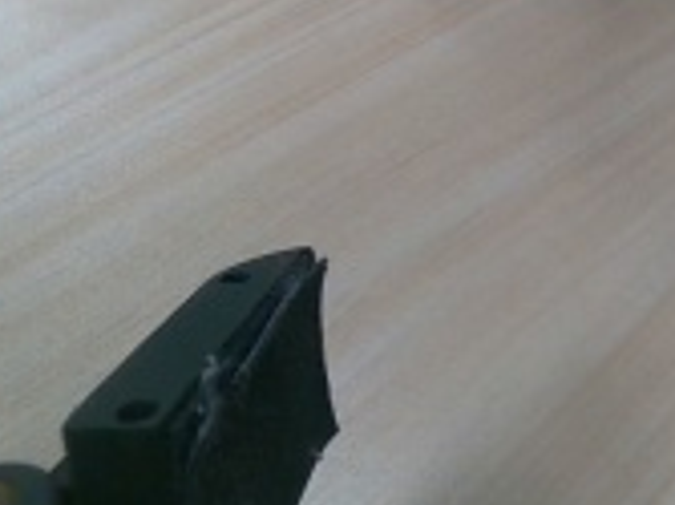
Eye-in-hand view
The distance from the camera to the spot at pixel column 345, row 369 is 152 millimeters.
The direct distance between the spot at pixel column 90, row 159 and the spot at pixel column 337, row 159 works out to 46 millimeters.
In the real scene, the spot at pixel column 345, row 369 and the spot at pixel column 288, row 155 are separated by 50 millimeters, point to point.
